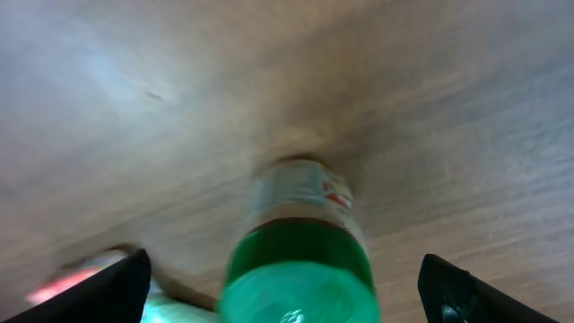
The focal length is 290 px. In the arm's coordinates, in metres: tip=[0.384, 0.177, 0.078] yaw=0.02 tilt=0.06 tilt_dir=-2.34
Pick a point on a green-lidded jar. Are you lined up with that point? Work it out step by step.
Green-lidded jar: pixel (300, 281)
Going straight down, the gripper lands at: (285, 233)
Offset right in the image ~ 0.005 m
Offset up in the image ~ -0.011 m
Image right, in the arm's axes = (cos(yaw), sin(yaw)) = (cos(0.02), sin(0.02)) = (1.000, 0.020)
Image up, in the arm's axes = (-sin(yaw), cos(yaw)) = (-0.020, 1.000)
Move = offset right * image right + offset up * image up = 0.005 * (1.000, 0.020) + (-0.011) * (-0.020, 1.000) = (0.005, -0.011) m
New position = tip + move = (0.384, 0.177) + (0.005, -0.011) = (0.389, 0.166) m
Length of the move = sqrt(0.005**2 + (-0.011)**2) = 0.012 m
Lined up (within 0.02 m)? 0.012 < 0.02, so yes
